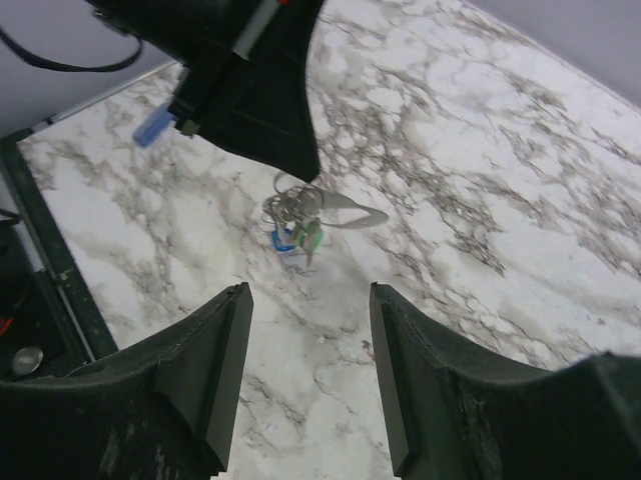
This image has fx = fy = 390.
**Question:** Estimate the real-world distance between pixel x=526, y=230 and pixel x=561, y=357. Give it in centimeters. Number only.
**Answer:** 14.5

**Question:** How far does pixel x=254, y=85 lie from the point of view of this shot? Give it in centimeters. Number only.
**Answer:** 20.5

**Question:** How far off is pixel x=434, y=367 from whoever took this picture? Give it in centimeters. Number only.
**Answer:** 6.9

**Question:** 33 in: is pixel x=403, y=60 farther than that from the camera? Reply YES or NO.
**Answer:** NO

